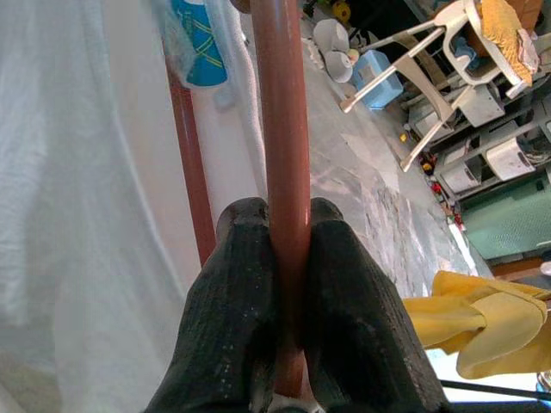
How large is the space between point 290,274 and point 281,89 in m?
0.036

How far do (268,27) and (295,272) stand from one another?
4.8 centimetres

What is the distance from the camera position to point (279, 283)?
0.069 metres

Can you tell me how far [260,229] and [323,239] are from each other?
0.013 meters

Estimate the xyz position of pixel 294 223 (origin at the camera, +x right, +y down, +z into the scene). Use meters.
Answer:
(0.004, 0.004, 0.069)

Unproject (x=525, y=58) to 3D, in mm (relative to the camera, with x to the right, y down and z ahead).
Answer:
(1054, -599, 1468)

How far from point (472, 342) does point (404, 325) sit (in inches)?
12.70

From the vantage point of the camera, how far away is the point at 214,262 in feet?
0.220

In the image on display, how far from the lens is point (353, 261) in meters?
0.065

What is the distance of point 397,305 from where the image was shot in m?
0.062

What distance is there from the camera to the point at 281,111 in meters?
0.066

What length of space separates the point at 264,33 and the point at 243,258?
1.68 inches

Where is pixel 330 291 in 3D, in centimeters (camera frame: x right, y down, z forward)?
(1.0, 1.6, 6.1)

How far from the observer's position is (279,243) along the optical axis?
0.070m

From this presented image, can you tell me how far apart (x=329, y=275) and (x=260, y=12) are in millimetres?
51

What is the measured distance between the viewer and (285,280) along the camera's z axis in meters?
0.070

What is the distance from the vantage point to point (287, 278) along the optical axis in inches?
2.77

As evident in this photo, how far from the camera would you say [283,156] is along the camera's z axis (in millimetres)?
67
